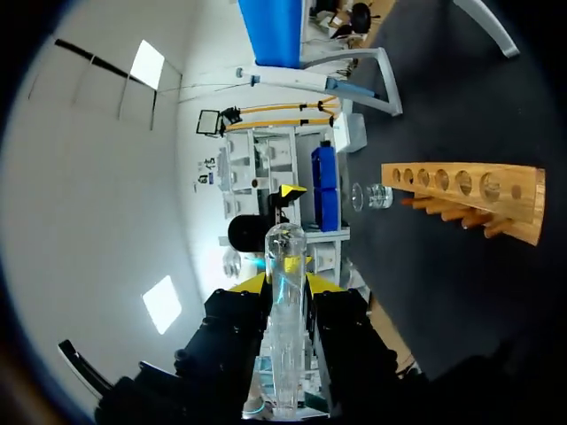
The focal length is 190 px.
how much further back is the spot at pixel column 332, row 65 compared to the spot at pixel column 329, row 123 The spot at pixel column 332, row 65 is farther from the camera than the spot at pixel column 329, row 123 by 38.8 cm.
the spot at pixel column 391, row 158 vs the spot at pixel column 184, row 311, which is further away Of the two, the spot at pixel column 391, row 158 and the spot at pixel column 184, row 311, the farther is the spot at pixel column 184, row 311.
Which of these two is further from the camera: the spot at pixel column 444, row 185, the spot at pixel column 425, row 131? As for the spot at pixel column 444, row 185 and the spot at pixel column 425, row 131, the farther away is the spot at pixel column 425, row 131.
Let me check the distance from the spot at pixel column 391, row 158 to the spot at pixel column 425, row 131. The 3D distance between the spot at pixel column 391, row 158 and the spot at pixel column 425, row 131 comes to 13.8 cm.
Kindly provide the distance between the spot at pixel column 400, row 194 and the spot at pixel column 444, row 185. As the crow flies, the spot at pixel column 400, row 194 to the spot at pixel column 444, row 185 is 23.3 cm.
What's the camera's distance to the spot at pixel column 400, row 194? The estimated depth of the spot at pixel column 400, row 194 from the camera is 34.5 cm.
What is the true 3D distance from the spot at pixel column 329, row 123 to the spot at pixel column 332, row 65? The segment joining the spot at pixel column 329, row 123 and the spot at pixel column 332, row 65 has a length of 128.5 cm.
